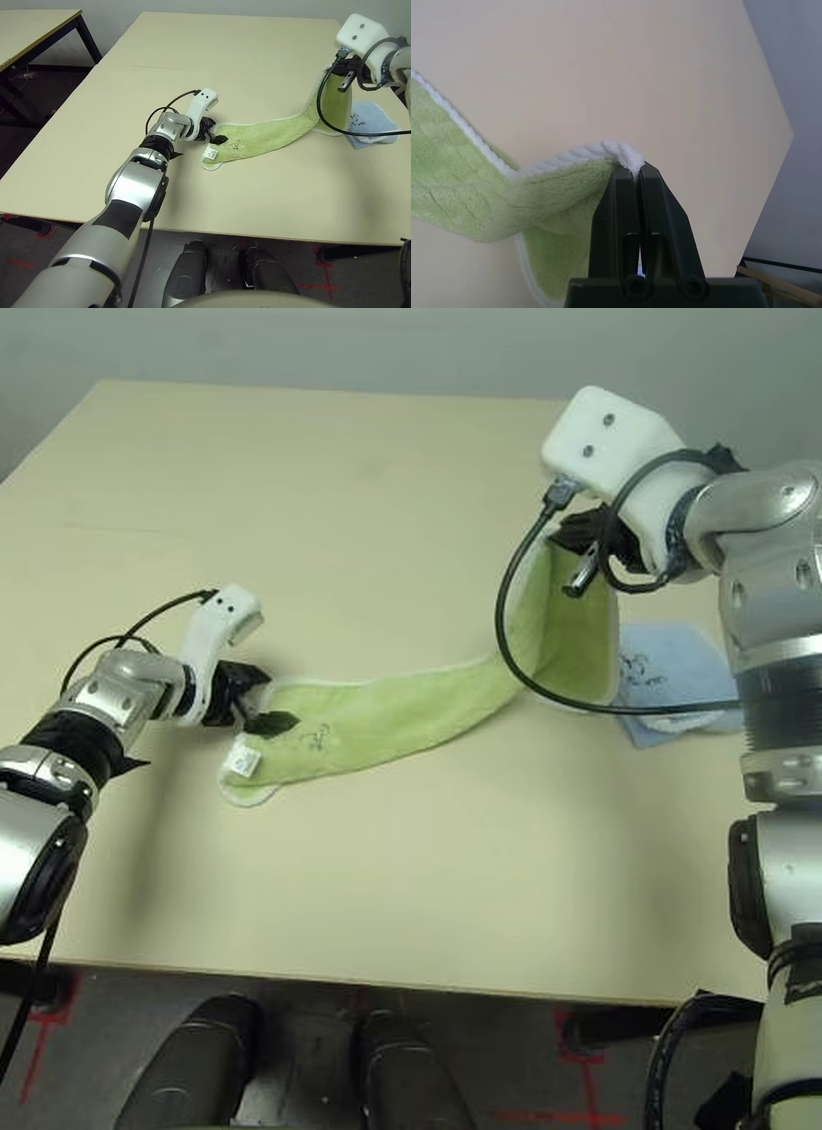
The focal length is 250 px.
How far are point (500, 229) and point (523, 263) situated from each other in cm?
5.4

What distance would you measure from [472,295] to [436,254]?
51mm

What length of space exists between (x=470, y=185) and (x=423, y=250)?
6.9 centimetres

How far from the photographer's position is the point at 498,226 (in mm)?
213

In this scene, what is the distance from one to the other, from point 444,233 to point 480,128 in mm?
98

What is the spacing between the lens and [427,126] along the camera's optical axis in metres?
0.213

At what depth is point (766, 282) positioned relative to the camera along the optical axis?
1295 mm

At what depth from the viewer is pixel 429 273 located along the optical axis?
214 millimetres

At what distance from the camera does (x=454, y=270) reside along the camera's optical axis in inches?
8.82

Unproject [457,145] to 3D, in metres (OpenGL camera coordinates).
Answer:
(-0.136, 0.007, -0.218)

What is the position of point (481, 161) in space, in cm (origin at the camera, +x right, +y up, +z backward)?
(-11.6, -0.7, -22.3)

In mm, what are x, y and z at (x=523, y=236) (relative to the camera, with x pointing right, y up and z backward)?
(-86, -79, -240)

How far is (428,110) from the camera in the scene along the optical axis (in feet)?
0.710

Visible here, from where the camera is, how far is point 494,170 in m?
0.223

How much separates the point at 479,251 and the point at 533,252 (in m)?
0.049

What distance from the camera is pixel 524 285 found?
257mm

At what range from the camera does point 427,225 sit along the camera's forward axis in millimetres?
209
